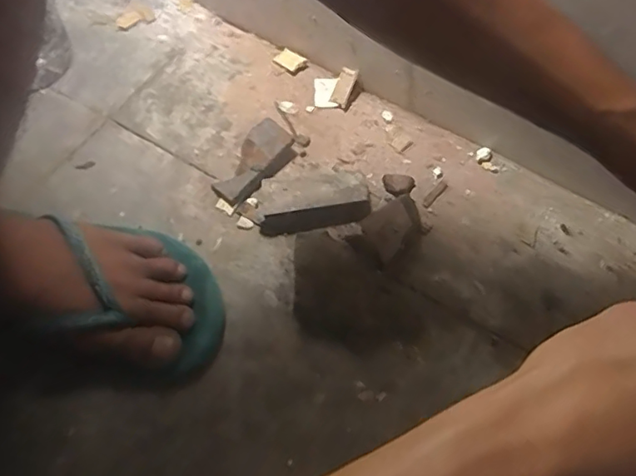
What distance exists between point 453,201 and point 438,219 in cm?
2.2

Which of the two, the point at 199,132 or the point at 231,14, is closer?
the point at 199,132

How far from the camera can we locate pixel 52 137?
21.57 inches

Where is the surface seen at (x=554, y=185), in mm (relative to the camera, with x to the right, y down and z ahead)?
(204, -45, 457)

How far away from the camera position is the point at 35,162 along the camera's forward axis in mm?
534

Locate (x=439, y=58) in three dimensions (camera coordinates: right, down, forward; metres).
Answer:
(0.066, -0.098, 0.291)

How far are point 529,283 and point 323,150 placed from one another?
21.4cm

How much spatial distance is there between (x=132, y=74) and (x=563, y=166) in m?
0.43

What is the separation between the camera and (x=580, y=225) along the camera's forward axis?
0.44 meters

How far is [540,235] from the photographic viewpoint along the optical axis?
1.440 ft

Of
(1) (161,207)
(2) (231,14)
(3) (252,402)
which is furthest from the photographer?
(2) (231,14)

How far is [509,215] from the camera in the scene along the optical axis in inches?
17.66

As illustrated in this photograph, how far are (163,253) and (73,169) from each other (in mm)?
151

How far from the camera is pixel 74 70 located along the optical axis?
1.899ft

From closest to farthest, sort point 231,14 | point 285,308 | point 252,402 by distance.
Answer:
1. point 252,402
2. point 285,308
3. point 231,14

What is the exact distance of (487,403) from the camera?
16.8cm

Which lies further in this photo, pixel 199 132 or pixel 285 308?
pixel 199 132

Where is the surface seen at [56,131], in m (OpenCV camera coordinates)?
(-0.253, -0.105, 0.551)

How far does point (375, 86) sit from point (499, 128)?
0.13 metres

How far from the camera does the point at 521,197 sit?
45.3 centimetres

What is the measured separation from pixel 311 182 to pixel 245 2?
0.722ft

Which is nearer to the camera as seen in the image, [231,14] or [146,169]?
[146,169]

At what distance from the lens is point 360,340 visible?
406 millimetres
